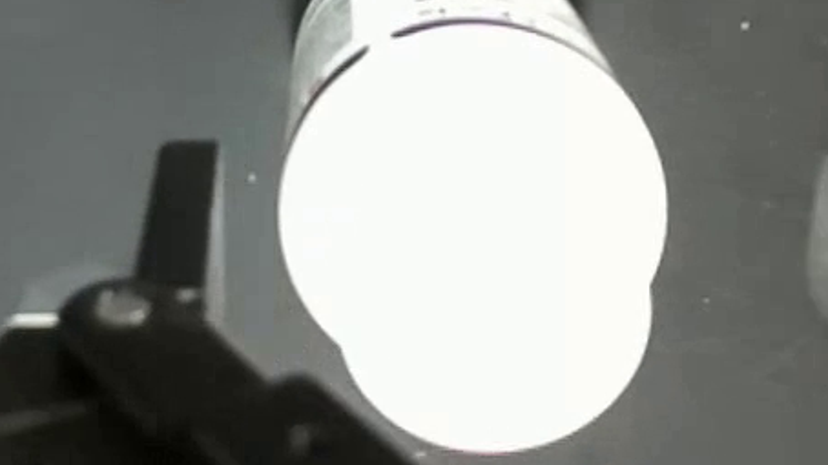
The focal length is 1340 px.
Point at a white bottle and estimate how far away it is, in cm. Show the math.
Position in the image: (471, 168)
Opposite edges: (301, 294), (622, 93)
Span in the image = sqrt((622 - 301)**2 + (294 - 93)**2) = 379 px
Real span ~ 5.3 cm
Depth = focal length * real span / span in the image = 1340 * 5.3 / 379 = 18.7 cm
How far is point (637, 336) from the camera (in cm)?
17.5
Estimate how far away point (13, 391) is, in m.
0.114
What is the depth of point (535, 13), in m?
0.205
